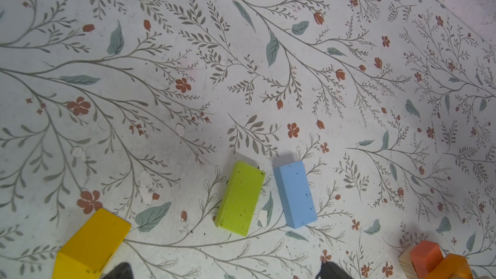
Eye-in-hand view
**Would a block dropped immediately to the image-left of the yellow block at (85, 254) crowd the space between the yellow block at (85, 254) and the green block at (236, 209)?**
no

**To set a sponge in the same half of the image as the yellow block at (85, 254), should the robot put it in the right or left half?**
left

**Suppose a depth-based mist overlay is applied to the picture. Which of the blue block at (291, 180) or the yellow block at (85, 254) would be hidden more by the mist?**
the blue block

